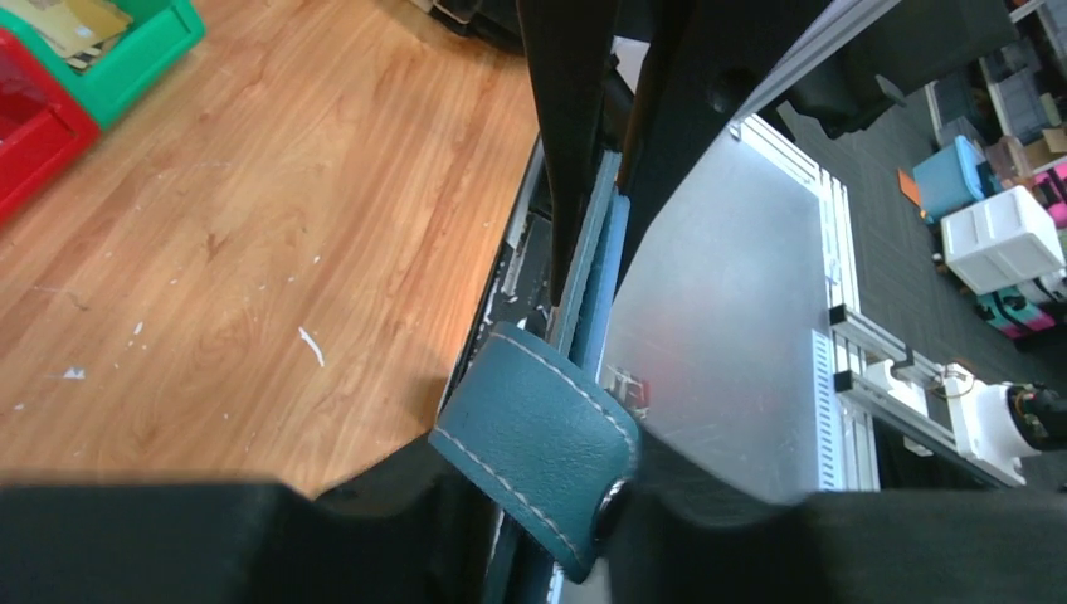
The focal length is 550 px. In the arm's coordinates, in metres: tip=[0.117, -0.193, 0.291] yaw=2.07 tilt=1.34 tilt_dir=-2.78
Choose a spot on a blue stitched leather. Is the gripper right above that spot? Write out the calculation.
Blue stitched leather: at (535, 433)
Where the gripper would land: (342, 479)
Error right in the picture ≈ -0.030 m (as if seen from straight overhead; perspective puts the point's pixel right of the landing spot)
Error up in the picture ≈ -0.028 m (as if seen from straight overhead; perspective puts the point's pixel above the landing spot)
Picture right, in the arm's axes = (cos(yaw), sin(yaw)) = (cos(2.07), sin(2.07)) = (-0.479, 0.878)
Picture up, in the arm's axes = (-sin(yaw), cos(yaw)) = (-0.878, -0.479)
Move = error right * picture right + error up * picture up = -0.030 * (-0.479, 0.878) + (-0.028) * (-0.878, -0.479) = (0.039, -0.013) m
New position = tip + move = (0.117, -0.193) + (0.039, -0.013) = (0.156, -0.206) m
Length of the move = sqrt(0.039^2 + (-0.013)^2) = 0.041 m
Lined up (within 0.02 m)? 0.041 >= 0.02, so no
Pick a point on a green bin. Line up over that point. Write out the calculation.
Green bin: at (165, 32)
Where the gripper would land: (342, 479)
Error right in the picture ≈ -0.181 m
Error up in the picture ≈ 0.289 m
Picture right, in the arm's axes = (cos(yaw), sin(yaw)) = (cos(2.07), sin(2.07)) = (-0.479, 0.878)
Picture up, in the arm's axes = (-sin(yaw), cos(yaw)) = (-0.878, -0.479)
Move = error right * picture right + error up * picture up = -0.181 * (-0.479, 0.878) + 0.289 * (-0.878, -0.479) = (-0.167, -0.297) m
New position = tip + move = (0.117, -0.193) + (-0.167, -0.297) = (-0.050, -0.490) m
Length of the move = sqrt((-0.167)^2 + (-0.297)^2) = 0.341 m
Already lined up (within 0.02 m)? 0.341 >= 0.02, so no
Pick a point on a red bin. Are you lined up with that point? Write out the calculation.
Red bin: at (49, 131)
Where the gripper would land: (342, 479)
Error right in the picture ≈ -0.211 m
Error up in the picture ≈ 0.182 m
Picture right, in the arm's axes = (cos(yaw), sin(yaw)) = (cos(2.07), sin(2.07)) = (-0.479, 0.878)
Picture up, in the arm's axes = (-sin(yaw), cos(yaw)) = (-0.878, -0.479)
Move = error right * picture right + error up * picture up = -0.211 * (-0.479, 0.878) + 0.182 * (-0.878, -0.479) = (-0.059, -0.272) m
New position = tip + move = (0.117, -0.193) + (-0.059, -0.272) = (0.058, -0.465) m
Length of the move = sqrt((-0.059)^2 + (-0.272)^2) = 0.278 m
Lined up (within 0.02 m)? 0.278 >= 0.02, so no
